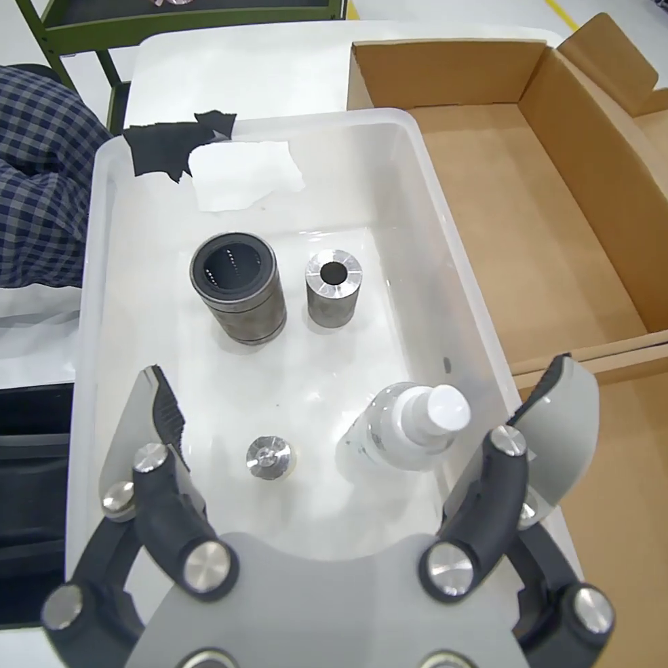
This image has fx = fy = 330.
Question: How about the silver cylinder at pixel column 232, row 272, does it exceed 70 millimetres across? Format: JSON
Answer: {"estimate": false}

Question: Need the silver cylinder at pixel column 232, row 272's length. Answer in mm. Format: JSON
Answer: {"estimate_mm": 78}

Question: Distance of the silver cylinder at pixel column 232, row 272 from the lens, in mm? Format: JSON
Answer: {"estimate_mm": 226}

